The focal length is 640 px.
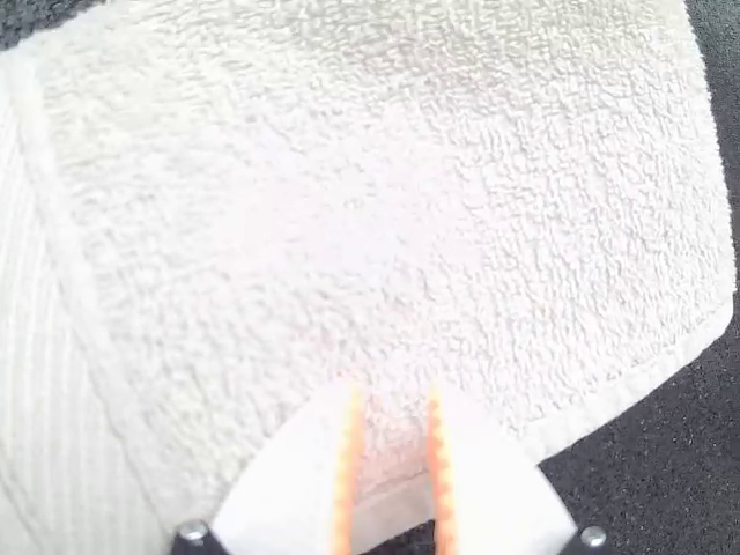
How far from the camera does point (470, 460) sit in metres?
0.101

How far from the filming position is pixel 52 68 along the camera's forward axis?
0.097m

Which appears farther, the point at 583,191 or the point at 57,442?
the point at 583,191

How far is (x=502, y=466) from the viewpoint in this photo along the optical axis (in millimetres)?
98

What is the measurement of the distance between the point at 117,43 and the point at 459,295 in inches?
3.50

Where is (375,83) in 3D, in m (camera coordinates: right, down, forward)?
(-0.006, -0.041, 0.123)

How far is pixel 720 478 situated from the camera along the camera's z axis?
198 mm

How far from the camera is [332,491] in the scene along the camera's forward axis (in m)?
0.093

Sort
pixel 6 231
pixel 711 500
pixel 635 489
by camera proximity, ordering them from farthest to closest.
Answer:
pixel 711 500
pixel 635 489
pixel 6 231

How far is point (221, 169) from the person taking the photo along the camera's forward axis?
111 mm

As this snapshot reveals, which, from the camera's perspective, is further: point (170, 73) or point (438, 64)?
point (438, 64)

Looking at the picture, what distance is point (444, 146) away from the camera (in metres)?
0.133

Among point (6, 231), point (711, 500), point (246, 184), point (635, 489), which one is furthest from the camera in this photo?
point (711, 500)

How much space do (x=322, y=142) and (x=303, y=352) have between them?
40 millimetres

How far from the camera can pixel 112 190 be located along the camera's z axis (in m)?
0.103

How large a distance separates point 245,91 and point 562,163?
7.7 cm

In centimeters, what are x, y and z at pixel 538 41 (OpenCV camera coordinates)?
(3.2, -5.9, 13.8)

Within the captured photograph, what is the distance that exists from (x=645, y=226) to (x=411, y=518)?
0.098m

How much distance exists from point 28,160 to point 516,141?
0.105 metres

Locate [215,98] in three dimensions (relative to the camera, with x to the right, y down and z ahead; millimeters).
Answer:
(-35, -35, 109)

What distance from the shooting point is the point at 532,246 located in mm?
144

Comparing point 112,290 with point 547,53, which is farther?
point 547,53

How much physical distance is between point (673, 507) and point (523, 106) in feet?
0.450
